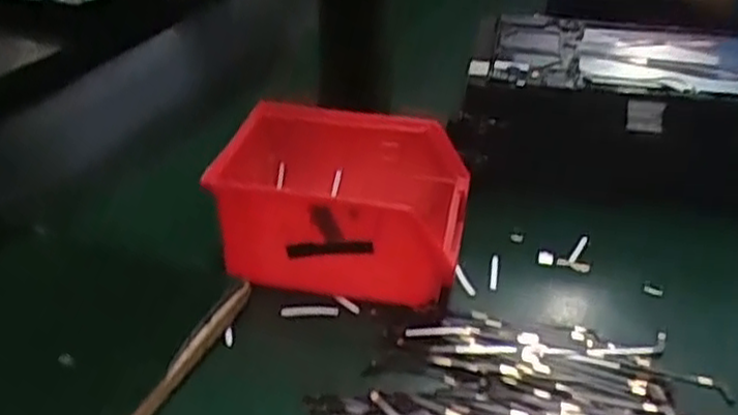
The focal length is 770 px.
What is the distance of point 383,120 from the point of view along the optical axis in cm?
48.5

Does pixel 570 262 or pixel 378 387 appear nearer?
pixel 378 387

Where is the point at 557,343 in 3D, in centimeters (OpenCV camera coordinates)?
(10.1, 7.3, 41.8)

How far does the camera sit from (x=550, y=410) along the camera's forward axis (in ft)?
1.24

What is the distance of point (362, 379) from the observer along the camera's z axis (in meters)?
0.39

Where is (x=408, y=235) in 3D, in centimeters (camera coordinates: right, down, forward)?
(2.1, 1.5, 41.2)

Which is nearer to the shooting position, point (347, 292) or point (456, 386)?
point (456, 386)

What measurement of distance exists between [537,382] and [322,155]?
20.5 centimetres

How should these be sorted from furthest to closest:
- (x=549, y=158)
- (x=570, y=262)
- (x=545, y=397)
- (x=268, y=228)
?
(x=549, y=158), (x=570, y=262), (x=268, y=228), (x=545, y=397)

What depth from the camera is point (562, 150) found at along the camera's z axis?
0.54 metres

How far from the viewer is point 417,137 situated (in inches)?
19.37

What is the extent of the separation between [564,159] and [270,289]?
228mm

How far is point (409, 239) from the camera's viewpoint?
0.41 meters

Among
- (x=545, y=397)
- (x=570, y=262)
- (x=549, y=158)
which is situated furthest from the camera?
(x=549, y=158)

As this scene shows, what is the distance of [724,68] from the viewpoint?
0.55 meters

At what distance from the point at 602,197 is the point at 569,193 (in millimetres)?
22

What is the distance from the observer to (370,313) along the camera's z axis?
1.430 feet

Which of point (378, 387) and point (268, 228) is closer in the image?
point (378, 387)

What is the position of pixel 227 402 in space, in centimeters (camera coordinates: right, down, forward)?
(-7.0, 9.6, 37.8)

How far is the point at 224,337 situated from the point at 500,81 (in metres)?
0.26

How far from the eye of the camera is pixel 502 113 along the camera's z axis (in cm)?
54.1

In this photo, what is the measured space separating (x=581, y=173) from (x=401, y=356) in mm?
215

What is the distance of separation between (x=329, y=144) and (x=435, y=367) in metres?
0.17
